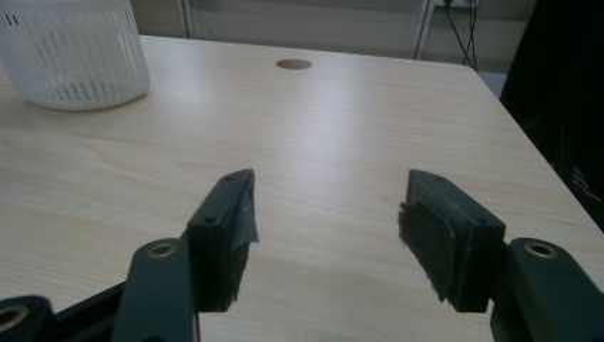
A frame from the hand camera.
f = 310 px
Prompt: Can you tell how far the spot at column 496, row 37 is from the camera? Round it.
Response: 55 in

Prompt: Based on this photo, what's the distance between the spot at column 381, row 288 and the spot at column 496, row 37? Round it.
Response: 64 in

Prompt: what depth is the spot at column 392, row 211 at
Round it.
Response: 9 in

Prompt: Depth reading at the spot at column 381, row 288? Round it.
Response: 7 in

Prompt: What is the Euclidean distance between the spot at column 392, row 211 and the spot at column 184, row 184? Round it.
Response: 6 in

